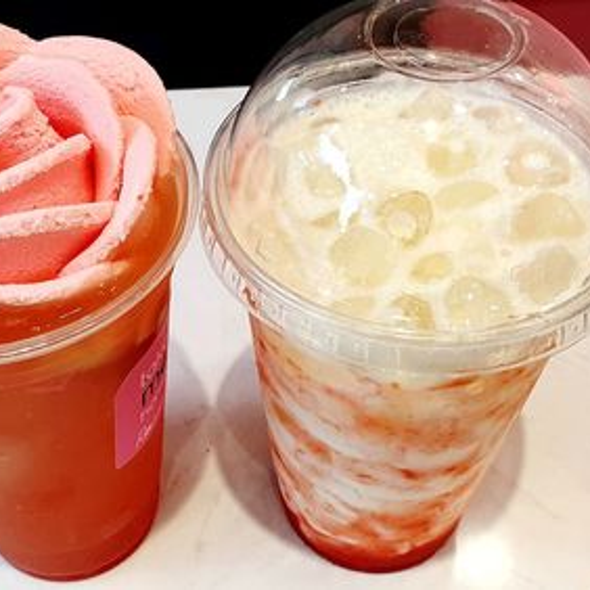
Is the spot at column 137, row 293 in excess of 200 mm from the lens? Write 1 for yes and 0 for no.
Answer:
1
Judge whether the milky white drink @ column 421, row 273 lies more than 160 mm away from the camera. Write 1 for yes and 0 for no.
Answer:
1
Give the depth of the spot at column 463, row 95 relative to the camera. Measure in millimetres.
Answer:
411
How far off is the ice cube @ column 547, row 218 from whoever took this picture in millimetres?
Answer:
384
What's the depth of the clear plastic cup @ column 32, row 404 in this frame in millimetres?
Answer:
377
Compute the depth of the iced tea drink @ column 9, row 279 in camera coordinates. Measure in millimetres.
Answer:
360
800 mm — is the spot at column 501, row 304 closer than that to the camera? Write 1 for yes and 0 for no.
Answer:
1
